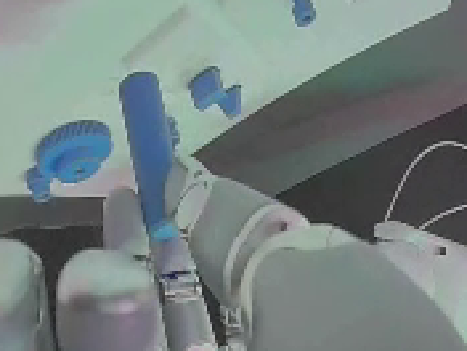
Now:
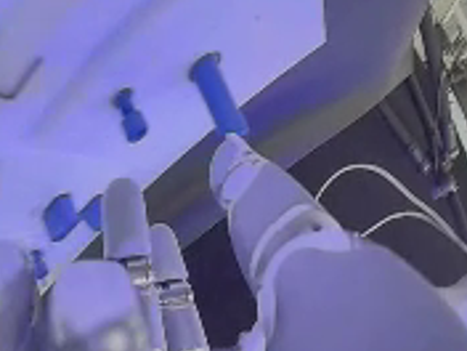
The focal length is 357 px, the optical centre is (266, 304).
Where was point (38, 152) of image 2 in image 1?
[212, 13]
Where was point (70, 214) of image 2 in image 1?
[217, 87]
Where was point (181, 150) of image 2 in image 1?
[310, 73]
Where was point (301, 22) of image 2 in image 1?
out of view
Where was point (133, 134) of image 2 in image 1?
[303, 18]
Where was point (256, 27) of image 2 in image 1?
out of view
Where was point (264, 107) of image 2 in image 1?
[384, 59]
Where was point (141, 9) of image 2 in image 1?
out of view
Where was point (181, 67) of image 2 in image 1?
out of view
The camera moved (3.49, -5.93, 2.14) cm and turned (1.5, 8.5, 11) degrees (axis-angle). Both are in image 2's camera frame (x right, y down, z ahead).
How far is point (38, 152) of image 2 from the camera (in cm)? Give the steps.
Match in image 1: (212, 13)
Lens distortion: too large to triangulate
Depth ≈ 16.0 cm
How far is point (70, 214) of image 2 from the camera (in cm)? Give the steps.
Match in image 1: (217, 87)
Lens distortion: too large to triangulate
Depth ≈ 21.0 cm
